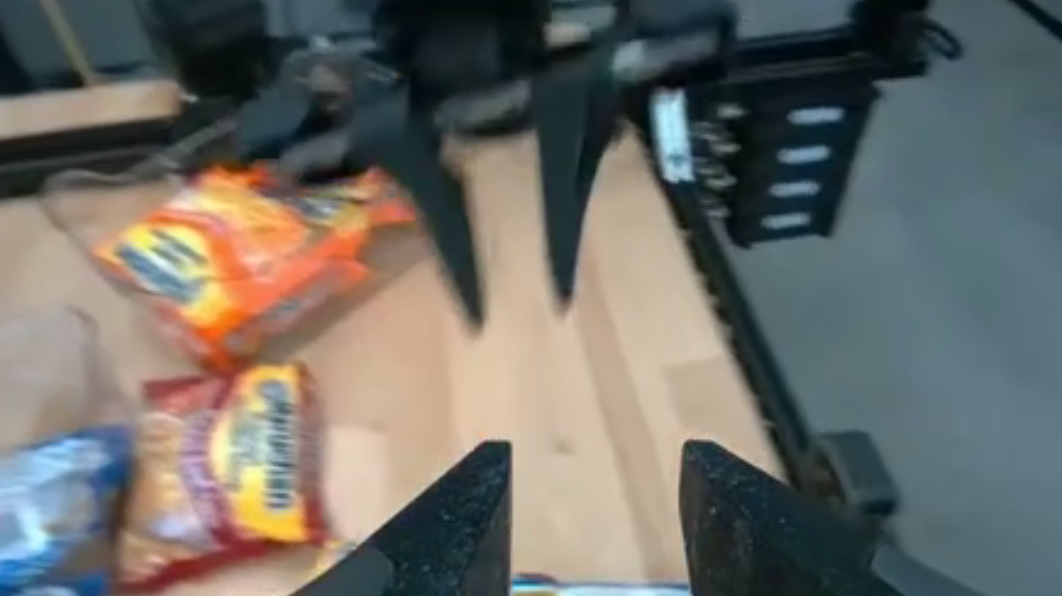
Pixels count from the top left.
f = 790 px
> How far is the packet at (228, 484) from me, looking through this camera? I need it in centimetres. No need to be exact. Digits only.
45
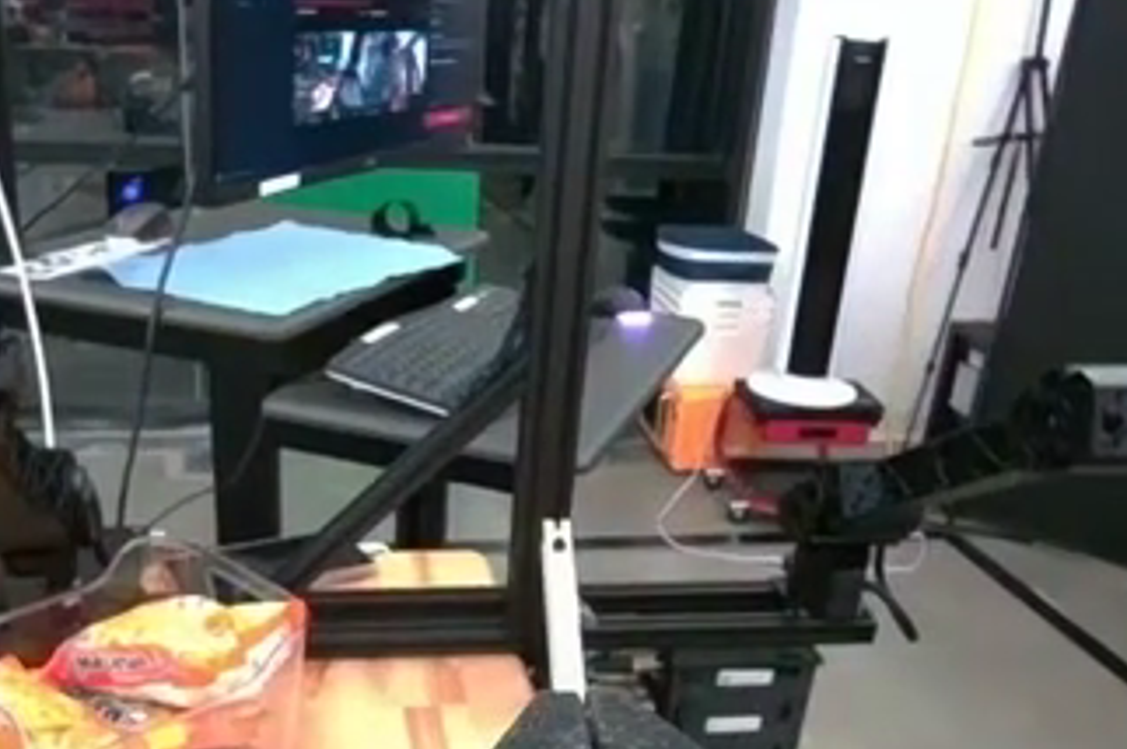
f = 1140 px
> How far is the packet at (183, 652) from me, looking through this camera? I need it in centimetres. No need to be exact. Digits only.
66
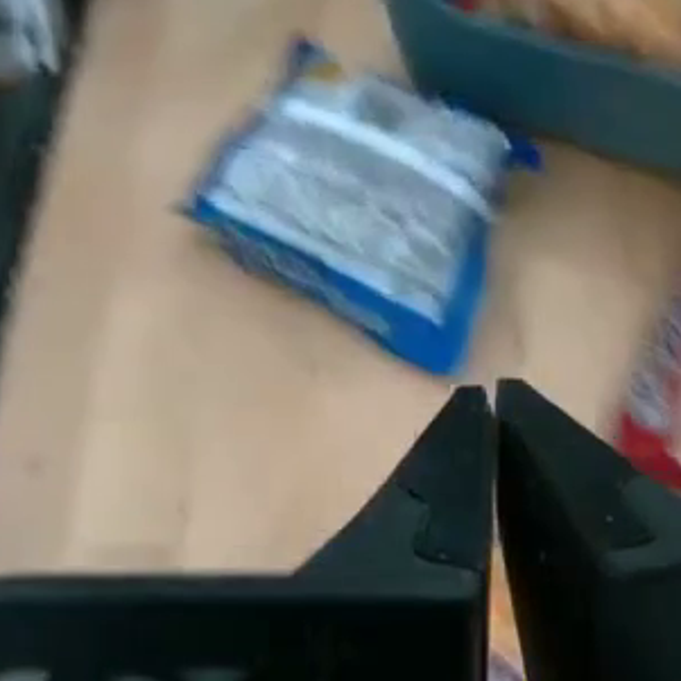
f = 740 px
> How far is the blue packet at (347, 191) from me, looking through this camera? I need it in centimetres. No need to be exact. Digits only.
30
